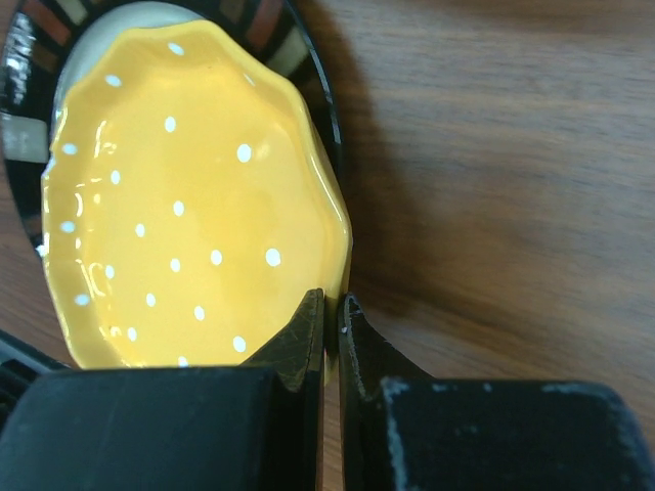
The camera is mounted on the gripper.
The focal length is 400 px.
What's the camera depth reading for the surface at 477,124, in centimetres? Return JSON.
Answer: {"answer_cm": 16.0}
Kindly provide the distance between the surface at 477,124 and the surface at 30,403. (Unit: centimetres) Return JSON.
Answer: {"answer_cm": 16.4}
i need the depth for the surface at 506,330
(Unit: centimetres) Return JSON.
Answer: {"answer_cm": 17.4}
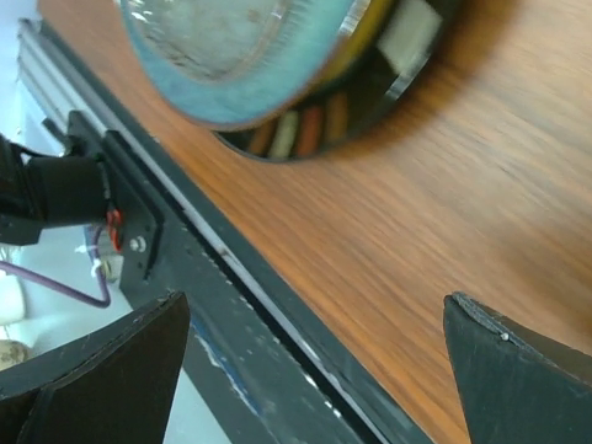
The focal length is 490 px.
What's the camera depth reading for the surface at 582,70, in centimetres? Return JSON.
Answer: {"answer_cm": 16.7}
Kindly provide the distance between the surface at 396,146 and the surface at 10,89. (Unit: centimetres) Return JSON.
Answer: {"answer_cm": 60.7}
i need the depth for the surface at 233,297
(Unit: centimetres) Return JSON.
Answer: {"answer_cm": 34.3}
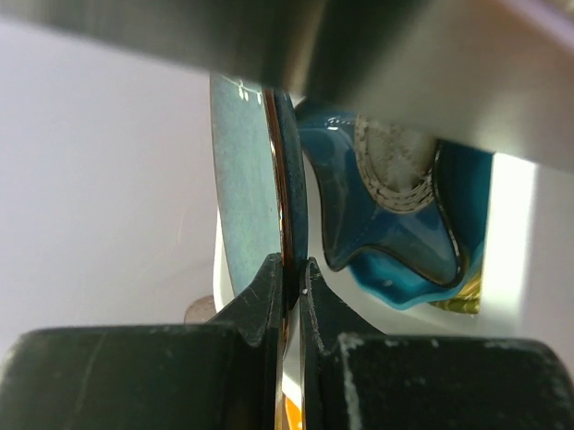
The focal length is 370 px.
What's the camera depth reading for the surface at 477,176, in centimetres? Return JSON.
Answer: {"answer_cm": 17.8}
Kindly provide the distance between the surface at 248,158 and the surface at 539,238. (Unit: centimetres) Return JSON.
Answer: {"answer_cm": 12.0}
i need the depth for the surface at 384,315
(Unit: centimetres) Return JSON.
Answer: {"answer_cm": 31.5}
